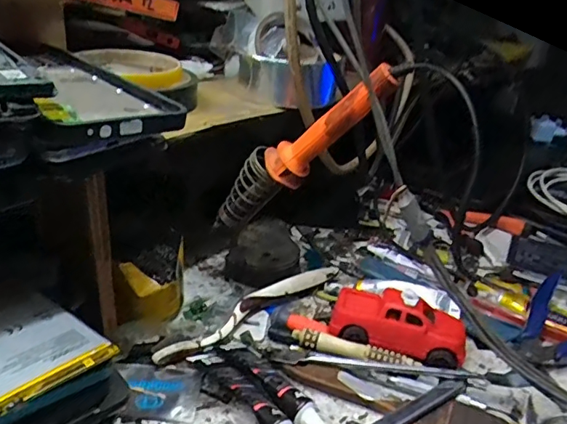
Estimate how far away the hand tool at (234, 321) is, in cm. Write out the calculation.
Edges: (156, 364), (332, 266)
Physical size parallel to the image plane ≈ 15.4 cm
Apparent size = sqrt((332 - 156)^2 + (364 - 266)^2) = 201 px
Focal length ≈ 530 px
Distance from the camera = focal length * physical size / apparent size = 530 * 15.4 / 201 = 40.6 cm
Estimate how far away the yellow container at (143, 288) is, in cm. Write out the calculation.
Edges: (182, 237), (119, 324)
Physical size parallel to the image plane ≈ 7.9 cm
Apparent size = sqrt((182 - 119)^2 + (324 - 237)^2) = 107 px
Distance from the camera = focal length * physical size / apparent size = 530 * 7.9 / 107 = 39.1 cm
